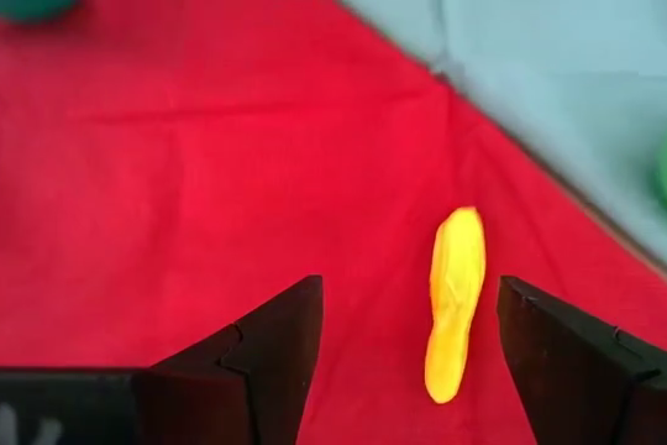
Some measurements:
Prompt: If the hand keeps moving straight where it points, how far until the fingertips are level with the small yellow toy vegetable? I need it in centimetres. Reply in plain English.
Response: The approach depth from the fingertips to the small yellow toy vegetable is about 1.9 centimeters.

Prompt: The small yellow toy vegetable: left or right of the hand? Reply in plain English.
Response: Measured against the claw, the small yellow toy vegetable lies right.

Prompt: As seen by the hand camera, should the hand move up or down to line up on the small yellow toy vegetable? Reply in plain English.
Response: To point right at the small yellow toy vegetable, the image-frame shift for the gripper is down.

